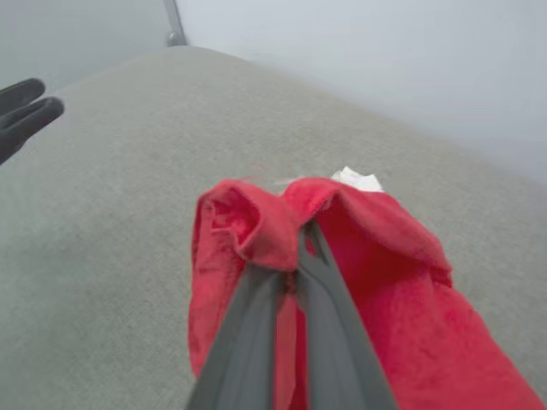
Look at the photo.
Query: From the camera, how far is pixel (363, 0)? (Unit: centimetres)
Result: I'd estimate 50.3 centimetres.
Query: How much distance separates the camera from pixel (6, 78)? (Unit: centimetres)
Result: The depth is 69.6 centimetres.
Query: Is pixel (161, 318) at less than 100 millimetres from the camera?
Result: no
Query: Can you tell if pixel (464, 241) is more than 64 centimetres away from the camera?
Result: no
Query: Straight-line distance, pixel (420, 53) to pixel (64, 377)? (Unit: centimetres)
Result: That's roughly 59.3 centimetres.
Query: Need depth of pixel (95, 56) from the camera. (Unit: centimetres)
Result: Estimated at 81.0 centimetres.
